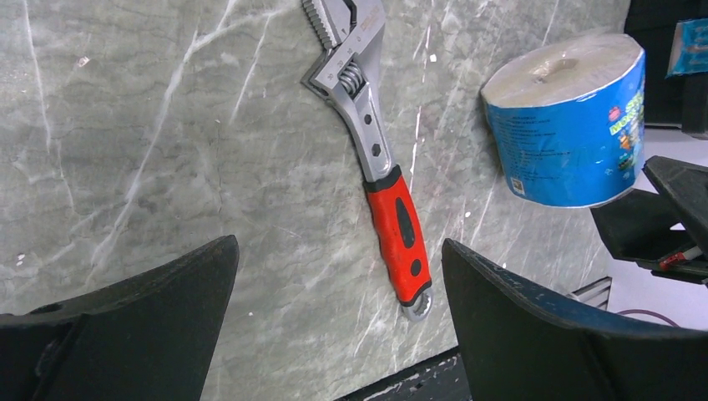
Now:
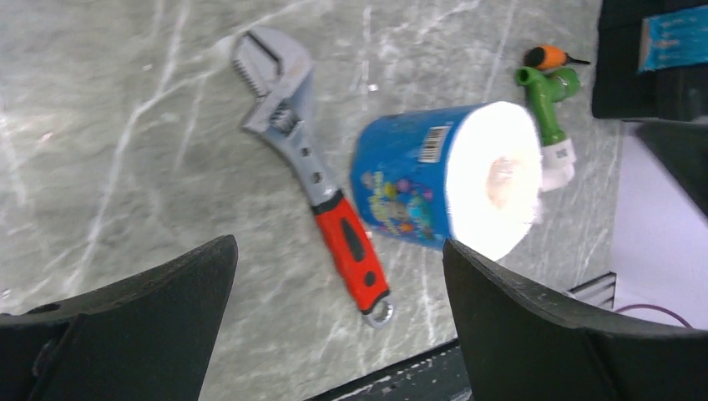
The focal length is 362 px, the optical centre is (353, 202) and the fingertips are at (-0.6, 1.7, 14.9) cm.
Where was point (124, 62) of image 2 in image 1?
out of view
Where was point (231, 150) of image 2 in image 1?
[290, 108]
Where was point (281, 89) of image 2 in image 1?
[353, 42]
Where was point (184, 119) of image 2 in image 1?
[244, 64]
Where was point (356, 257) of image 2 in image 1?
[406, 243]
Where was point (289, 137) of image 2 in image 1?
[354, 99]
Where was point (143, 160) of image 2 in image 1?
[194, 107]
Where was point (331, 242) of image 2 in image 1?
[382, 224]
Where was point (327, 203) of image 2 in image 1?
[384, 180]
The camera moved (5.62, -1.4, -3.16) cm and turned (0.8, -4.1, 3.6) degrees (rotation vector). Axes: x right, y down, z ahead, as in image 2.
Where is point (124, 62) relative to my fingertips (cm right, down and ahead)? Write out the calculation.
In image 1: out of view, so can't triangulate
Depth by eye ~ 19.5 cm
Right of the camera ~ -12.5 cm
Down from the camera ~ -7.7 cm
From the fingertips = (right, down, depth) - fingertips = (-12.5, -7.7, 19.5) - (-0.6, 1.7, 14.9) = (-11.9, -9.4, 4.6) cm
Between the fingers? no
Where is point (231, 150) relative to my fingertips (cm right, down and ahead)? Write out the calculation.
In image 1: (290, 108)
Lens distortion: small
With the camera's turn undone = (290, 108) rotated by (-0.8, 4.1, -3.6) degrees = (311, 118)
Shift in x = 311 - 231 = 80 px
Pixels from centre = 311 - 353 = -42 px
Depth = (focal length * move right - pixels from centre * move ahead) / shift = (362 * 5.62 - (-42) * (-3.16)) / 80 = (2034.44 - 132.72) / 80 = 1901.72 / 80 = 23.8 cm
Right of the camera = (x - centre x) * depth / focal length = (231 - 353) * 23.8 / 362 = -8.0 cm
Down from the camera = (y - centre y) * depth / focal length = (150 - 202) * 23.8 / 362 = -3.4 cm
From the fingertips = (right, down, depth) - fingertips = (-8.0, -3.4, 23.8) - (-0.6, 1.7, 14.9) = (-7.4, -5.1, 8.9) cm
Between the fingers? no
